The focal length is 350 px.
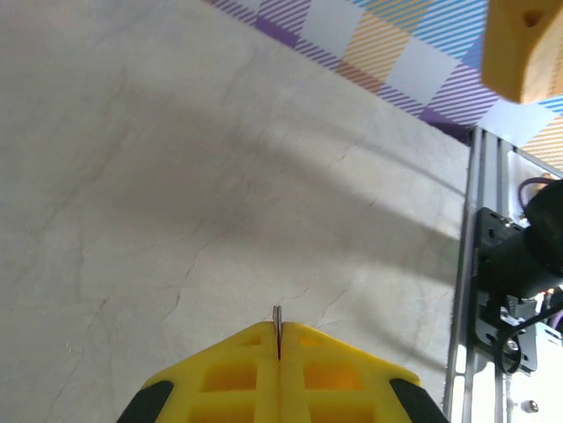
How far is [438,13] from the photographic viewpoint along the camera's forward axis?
1.711ft

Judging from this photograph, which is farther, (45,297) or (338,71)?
(338,71)

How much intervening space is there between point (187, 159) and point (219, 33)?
0.277m

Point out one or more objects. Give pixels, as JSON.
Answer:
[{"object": "keyring", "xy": [278, 317]}]

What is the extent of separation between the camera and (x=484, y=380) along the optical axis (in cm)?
31.5

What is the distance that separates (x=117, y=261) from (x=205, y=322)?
3.43 inches

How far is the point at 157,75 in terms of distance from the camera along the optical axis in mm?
429

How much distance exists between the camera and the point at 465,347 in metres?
0.329

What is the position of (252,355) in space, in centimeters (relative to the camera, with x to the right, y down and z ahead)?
(-0.5, 3.0, 7.4)

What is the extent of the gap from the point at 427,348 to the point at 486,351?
6.6cm

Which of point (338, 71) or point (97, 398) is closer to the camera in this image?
point (97, 398)

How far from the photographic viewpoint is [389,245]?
0.377 m

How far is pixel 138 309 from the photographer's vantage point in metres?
0.263

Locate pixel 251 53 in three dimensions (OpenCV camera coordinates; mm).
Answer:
(-39, -242, 523)

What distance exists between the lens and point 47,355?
0.752ft

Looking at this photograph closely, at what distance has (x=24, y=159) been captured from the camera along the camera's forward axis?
0.308m

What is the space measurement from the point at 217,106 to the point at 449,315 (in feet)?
1.151

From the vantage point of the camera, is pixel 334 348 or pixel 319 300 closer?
pixel 334 348
